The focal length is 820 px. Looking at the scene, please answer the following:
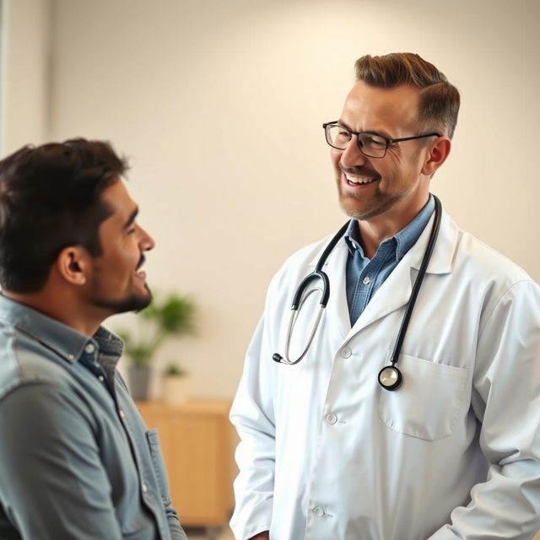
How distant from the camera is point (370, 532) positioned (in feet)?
5.17

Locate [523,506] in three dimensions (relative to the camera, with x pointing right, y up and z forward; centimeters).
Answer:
(48, -45, 154)

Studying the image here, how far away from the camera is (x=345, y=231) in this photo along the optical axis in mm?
1847

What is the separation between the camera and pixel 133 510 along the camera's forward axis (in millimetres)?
1161

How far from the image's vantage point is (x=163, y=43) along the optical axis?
4.29 metres

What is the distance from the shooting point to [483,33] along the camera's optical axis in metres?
4.11

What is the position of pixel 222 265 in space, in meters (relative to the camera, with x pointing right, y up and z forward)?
(-0.25, 0.02, 4.31)

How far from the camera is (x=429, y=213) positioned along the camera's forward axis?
1775mm

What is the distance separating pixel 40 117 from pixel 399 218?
3.04 metres

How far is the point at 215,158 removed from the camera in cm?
429

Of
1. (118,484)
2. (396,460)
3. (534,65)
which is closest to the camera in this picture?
(118,484)

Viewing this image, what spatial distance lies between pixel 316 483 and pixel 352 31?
9.98 feet

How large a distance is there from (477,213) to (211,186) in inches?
54.0

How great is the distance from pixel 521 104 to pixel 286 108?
3.89 ft

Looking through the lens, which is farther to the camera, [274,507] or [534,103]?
[534,103]

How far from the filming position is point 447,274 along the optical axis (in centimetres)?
166

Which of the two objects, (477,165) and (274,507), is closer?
(274,507)

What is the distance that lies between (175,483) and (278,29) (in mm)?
2363

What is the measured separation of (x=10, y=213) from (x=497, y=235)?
338 centimetres

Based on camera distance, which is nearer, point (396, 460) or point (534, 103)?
point (396, 460)

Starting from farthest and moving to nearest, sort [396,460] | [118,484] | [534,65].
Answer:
1. [534,65]
2. [396,460]
3. [118,484]

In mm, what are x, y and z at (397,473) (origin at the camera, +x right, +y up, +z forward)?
(245, -390, 1568)

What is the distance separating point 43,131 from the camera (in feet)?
14.3
